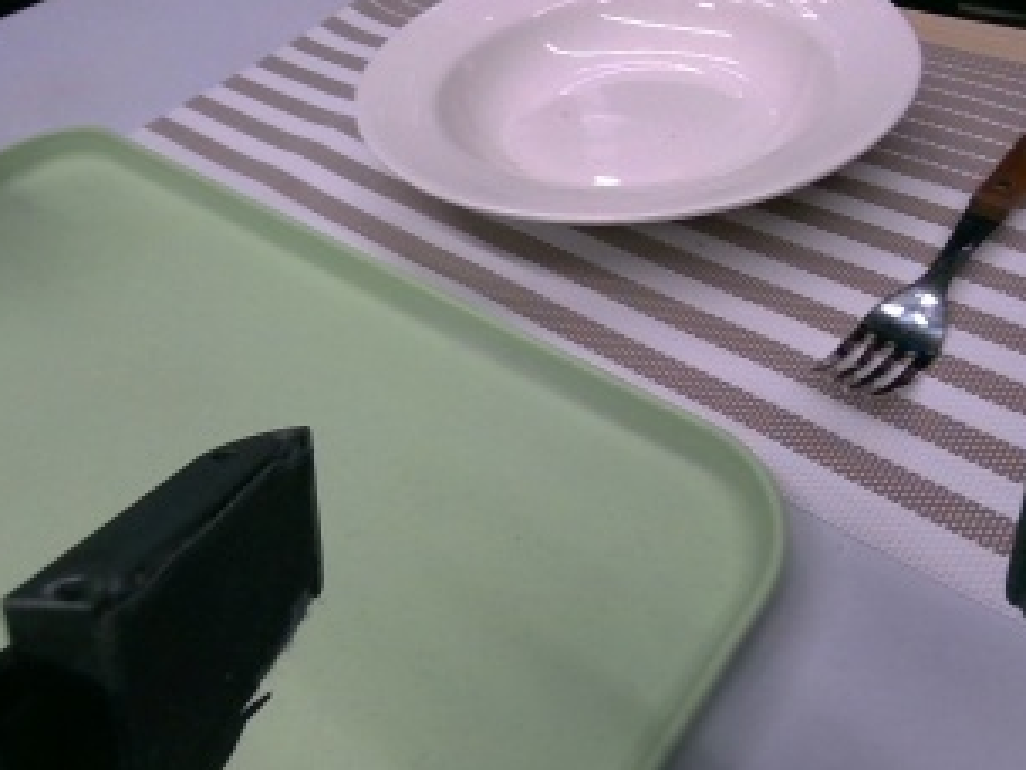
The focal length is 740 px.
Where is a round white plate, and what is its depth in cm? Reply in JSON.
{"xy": [561, 106], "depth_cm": 31.5}
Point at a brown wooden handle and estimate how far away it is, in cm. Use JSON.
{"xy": [1000, 194], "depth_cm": 24.1}
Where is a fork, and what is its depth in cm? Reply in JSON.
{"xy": [892, 346], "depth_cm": 21.8}
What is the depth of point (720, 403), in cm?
21.2
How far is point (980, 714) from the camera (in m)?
0.15
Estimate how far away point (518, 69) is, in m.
0.33
